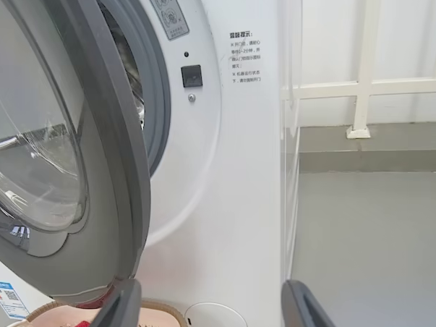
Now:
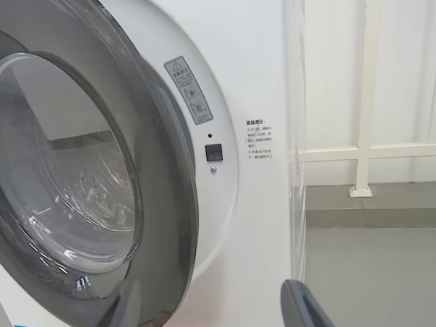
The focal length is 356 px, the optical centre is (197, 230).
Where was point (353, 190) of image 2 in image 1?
[350, 131]
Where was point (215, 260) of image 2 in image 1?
[193, 212]
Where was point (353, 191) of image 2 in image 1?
[350, 131]
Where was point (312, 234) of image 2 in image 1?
[305, 179]
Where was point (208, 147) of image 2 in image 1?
[185, 70]
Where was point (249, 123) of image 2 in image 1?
[233, 36]
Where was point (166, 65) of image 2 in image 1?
out of view
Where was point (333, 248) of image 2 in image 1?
[326, 194]
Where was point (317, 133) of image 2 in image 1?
[313, 67]
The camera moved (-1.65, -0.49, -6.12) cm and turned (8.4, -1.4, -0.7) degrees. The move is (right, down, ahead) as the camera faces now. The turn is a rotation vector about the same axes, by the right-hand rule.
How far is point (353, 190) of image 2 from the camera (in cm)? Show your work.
Same point in image 1: (350, 131)
Lens distortion: small
With the camera's turn undone = (350, 131) rotated by (-8.4, 1.4, 0.7) degrees = (357, 187)
Shift in x = 357 - 353 = 4 px, too small to triangulate
Depth ~ 117.2 cm
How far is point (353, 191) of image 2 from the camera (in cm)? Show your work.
Same point in image 1: (350, 131)
Lens distortion: small
With the camera's turn undone = (350, 131) rotated by (-8.4, 1.4, 0.7) degrees = (357, 187)
Shift in x = 357 - 353 = 4 px, too small to triangulate
Depth ~ 116.4 cm
